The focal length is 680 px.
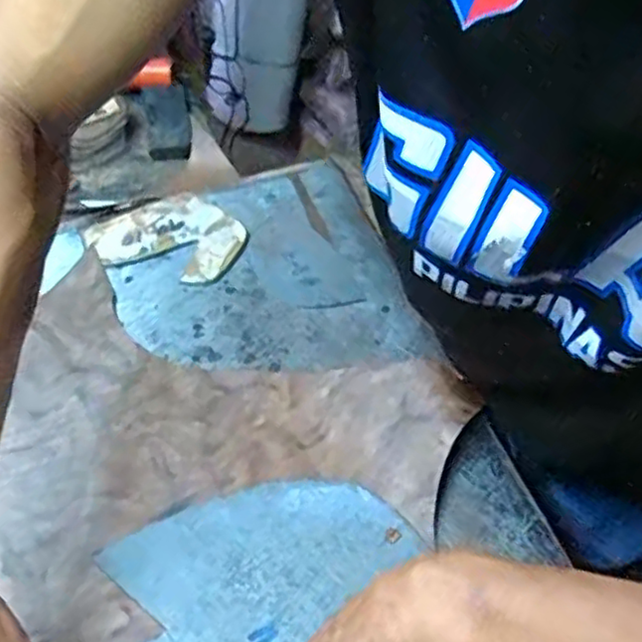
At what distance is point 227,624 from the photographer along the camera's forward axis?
409 millimetres

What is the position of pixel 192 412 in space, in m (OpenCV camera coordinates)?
(-0.097, 0.069, 0.515)

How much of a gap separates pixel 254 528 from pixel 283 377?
124mm

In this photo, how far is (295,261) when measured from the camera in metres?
0.62

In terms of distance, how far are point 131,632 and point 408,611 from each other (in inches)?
7.64

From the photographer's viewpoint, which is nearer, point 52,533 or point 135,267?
point 52,533

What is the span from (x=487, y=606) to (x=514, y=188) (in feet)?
0.56

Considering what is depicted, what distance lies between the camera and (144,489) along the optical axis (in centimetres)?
47.1

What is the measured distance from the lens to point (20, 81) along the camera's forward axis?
12.28 inches

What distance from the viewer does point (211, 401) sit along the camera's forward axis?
1.712 ft

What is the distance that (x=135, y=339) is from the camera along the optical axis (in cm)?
56.4

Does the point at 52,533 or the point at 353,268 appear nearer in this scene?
the point at 52,533

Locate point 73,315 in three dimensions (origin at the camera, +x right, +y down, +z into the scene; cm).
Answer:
(-21.0, -0.5, 57.9)

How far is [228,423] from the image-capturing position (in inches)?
19.92

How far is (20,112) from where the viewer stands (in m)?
0.32

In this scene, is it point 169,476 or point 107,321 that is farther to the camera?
point 107,321

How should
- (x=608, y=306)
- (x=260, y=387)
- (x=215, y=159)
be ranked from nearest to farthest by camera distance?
(x=608, y=306) < (x=260, y=387) < (x=215, y=159)

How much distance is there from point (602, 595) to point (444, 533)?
186 mm

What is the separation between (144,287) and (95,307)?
4.5 cm

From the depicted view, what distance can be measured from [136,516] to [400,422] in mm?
191

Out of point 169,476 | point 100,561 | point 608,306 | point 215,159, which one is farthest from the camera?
point 215,159

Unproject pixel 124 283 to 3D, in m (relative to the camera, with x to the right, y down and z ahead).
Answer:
(-0.174, -0.033, 0.607)

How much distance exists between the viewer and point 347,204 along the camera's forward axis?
664 mm
